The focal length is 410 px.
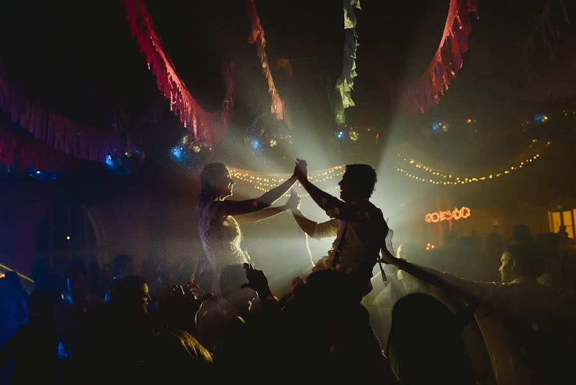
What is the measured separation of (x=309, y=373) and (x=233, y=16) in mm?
6063

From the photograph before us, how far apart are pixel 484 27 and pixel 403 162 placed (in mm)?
4474

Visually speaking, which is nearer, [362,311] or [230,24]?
[362,311]

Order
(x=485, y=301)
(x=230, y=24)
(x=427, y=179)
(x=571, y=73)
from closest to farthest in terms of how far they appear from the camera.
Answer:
(x=485, y=301), (x=571, y=73), (x=230, y=24), (x=427, y=179)

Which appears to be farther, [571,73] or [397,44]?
[397,44]

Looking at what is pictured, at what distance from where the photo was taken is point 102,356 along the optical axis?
6.91ft

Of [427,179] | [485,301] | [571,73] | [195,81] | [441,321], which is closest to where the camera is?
[441,321]

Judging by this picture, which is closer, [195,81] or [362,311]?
[362,311]

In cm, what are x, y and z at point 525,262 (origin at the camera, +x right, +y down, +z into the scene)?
(198, 59, 338)

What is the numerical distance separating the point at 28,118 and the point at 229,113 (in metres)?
3.61

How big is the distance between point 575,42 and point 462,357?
4.63 meters

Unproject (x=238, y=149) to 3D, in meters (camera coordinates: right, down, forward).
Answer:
(-1.11, -0.96, 9.13)

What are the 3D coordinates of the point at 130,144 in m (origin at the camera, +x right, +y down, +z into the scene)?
(-2.52, -0.77, 6.48)

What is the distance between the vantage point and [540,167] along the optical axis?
37.0 feet

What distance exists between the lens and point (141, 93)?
6.06 m

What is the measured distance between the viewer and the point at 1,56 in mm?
3502

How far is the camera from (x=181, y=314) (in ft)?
7.30

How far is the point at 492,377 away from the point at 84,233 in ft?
28.7

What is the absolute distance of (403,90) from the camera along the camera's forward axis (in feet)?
19.3

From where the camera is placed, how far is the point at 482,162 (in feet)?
33.6

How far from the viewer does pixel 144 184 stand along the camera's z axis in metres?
9.23

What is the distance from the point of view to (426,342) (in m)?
1.74

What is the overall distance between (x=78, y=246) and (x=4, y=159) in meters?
4.47
